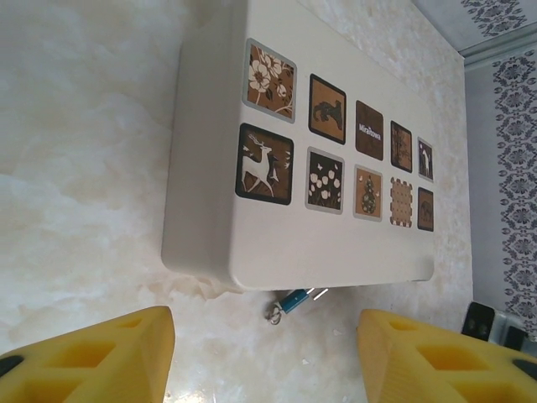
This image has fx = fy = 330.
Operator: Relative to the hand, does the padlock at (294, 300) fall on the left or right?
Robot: right
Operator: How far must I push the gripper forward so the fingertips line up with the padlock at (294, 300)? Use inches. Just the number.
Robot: 5.8
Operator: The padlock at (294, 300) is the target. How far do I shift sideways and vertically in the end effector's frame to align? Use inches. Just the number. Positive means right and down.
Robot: (1.0, 4.9)
